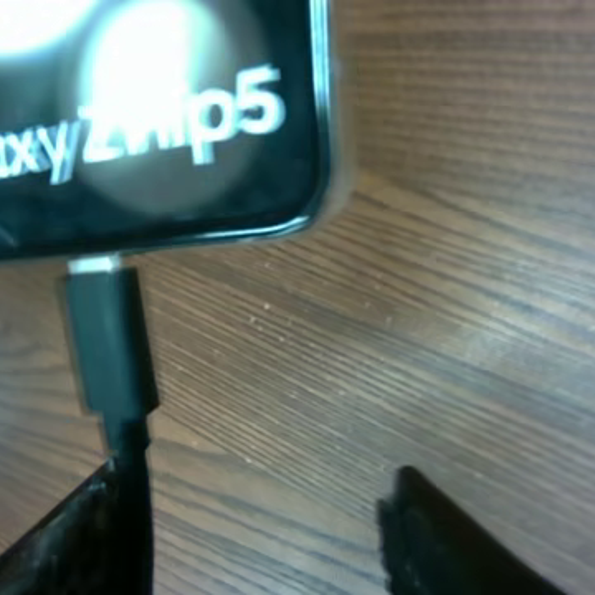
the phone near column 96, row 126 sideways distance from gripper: left: 0.8 in
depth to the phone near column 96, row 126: 2.5 in
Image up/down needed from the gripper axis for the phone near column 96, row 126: up
